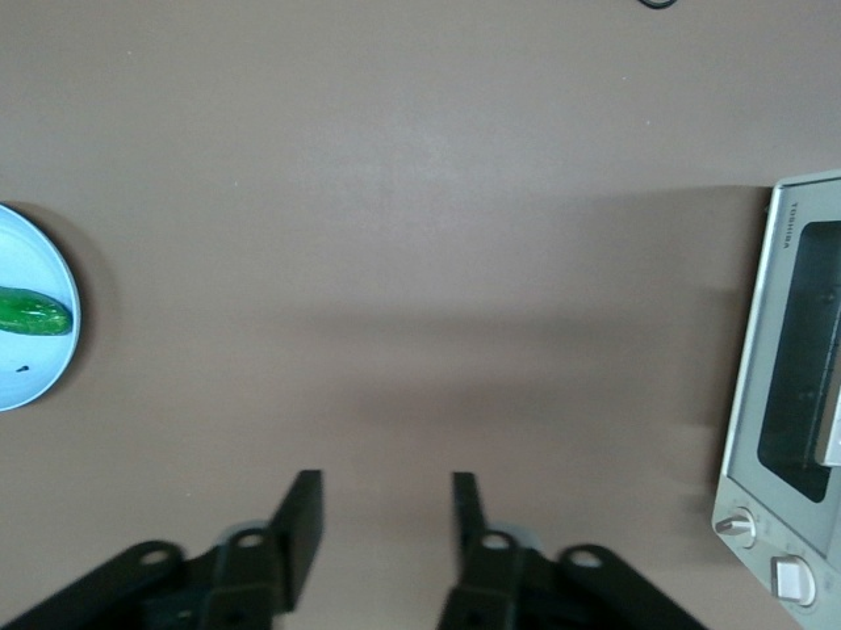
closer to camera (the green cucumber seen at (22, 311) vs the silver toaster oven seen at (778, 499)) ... the silver toaster oven
